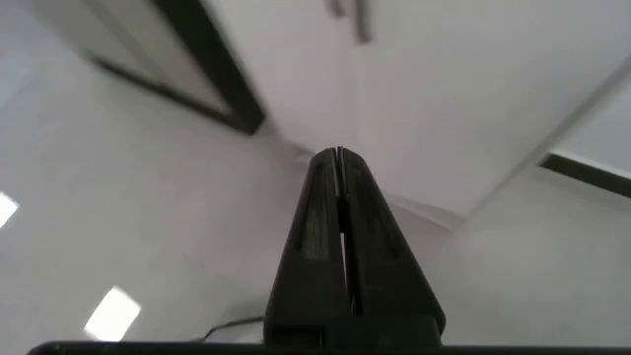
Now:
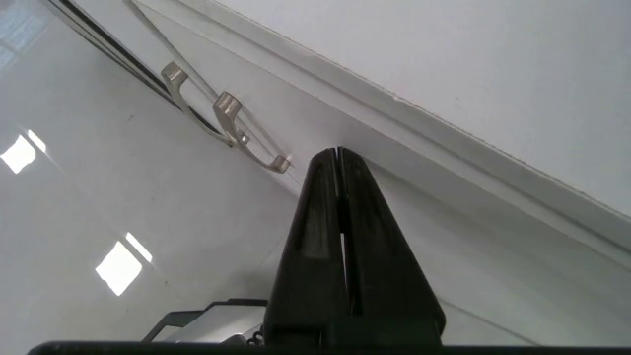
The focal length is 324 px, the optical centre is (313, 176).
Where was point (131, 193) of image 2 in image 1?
[159, 195]
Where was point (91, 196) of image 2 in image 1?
[118, 204]
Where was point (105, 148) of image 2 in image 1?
[128, 160]
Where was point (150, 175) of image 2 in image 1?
[175, 176]
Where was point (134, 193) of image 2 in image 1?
[161, 194]
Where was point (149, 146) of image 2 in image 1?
[171, 152]
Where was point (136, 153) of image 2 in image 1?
[159, 159]
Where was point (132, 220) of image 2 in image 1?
[162, 218]
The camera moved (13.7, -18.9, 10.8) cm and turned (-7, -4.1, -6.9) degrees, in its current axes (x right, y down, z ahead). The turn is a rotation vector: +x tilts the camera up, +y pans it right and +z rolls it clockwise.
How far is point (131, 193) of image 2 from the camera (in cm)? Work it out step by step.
Match in image 1: (159, 195)
Lens distortion: small
Without the rotation = (159, 195) rotated by (7, 4.1, 6.9) degrees = (187, 139)
Parallax in x = 187 − 131 = 56 px
Pixels from centre = 187 − 313 = -126 px
Depth = (focal length × move right − pixels from centre × move ahead) ÷ parallax = (324 × 13.7 − (-126) × 10.8) ÷ 56 = (4438.8 − (-1360.8)) ÷ 56 = 5799.6 ÷ 56 = 103.6 cm
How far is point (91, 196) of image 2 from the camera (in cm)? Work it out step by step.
Match in image 1: (118, 204)
Lens distortion: small
Without the rotation = (118, 204) rotated by (7, 4.1, 6.9) degrees = (149, 143)
Parallax in x = 149 − 91 = 58 px
Pixels from centre = 149 − 313 = -164 px
Depth = (focal length × move right − pixels from centre × move ahead) ÷ parallax = (324 × 13.7 − (-164) × 10.8) ÷ 58 = (4438.8 − (-1771.2)) ÷ 58 = 6210 ÷ 58 = 107.1 cm
